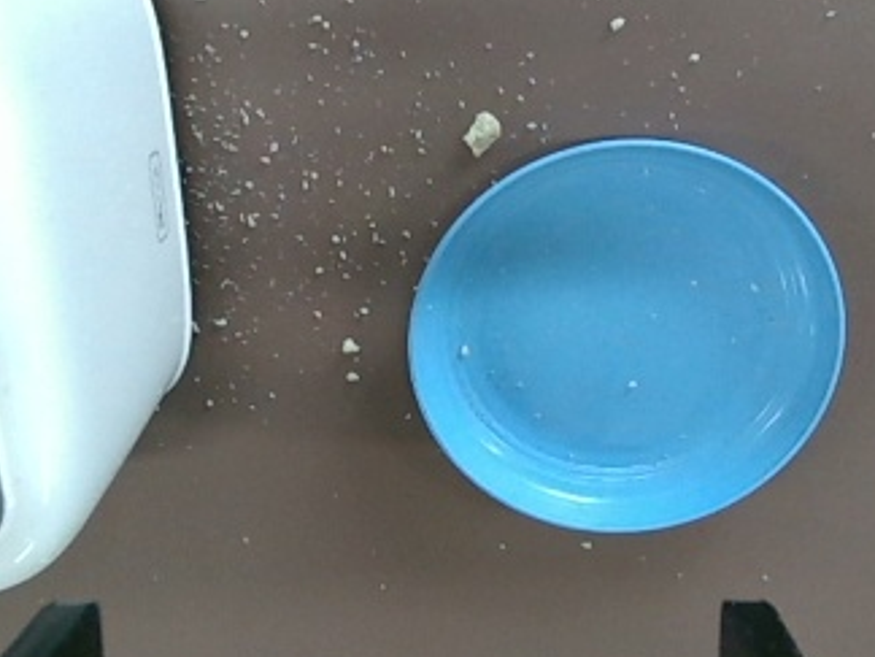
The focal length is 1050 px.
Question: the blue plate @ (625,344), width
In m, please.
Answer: 0.195

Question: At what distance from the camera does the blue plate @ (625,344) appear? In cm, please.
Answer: 49.4

